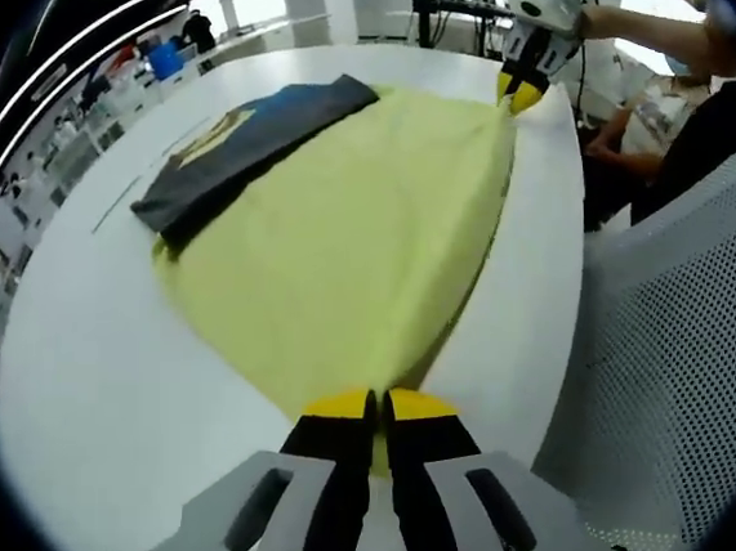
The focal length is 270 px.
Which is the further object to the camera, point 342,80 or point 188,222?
point 342,80

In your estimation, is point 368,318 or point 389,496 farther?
point 368,318

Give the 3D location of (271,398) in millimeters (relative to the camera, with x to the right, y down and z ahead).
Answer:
(-55, 69, 136)

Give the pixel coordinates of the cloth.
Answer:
[480, 133]

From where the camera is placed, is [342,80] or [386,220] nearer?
[386,220]

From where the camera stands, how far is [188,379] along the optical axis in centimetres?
14.4

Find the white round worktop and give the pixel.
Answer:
(96, 382)

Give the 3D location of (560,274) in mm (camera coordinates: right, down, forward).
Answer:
(133, 0, 156)

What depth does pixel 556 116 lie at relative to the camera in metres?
0.276

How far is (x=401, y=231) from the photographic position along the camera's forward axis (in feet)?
0.604

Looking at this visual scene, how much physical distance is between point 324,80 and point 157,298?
0.418 metres

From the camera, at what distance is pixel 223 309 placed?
16.3 centimetres

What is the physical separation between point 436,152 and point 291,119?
0.185 meters

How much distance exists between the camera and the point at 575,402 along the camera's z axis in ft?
0.394

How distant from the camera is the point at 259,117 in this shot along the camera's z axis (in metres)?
0.307

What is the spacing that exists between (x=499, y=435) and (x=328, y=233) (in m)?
0.167

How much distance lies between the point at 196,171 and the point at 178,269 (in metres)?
0.142

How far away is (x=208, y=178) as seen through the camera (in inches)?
9.31

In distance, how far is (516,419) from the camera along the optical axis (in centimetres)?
11.7
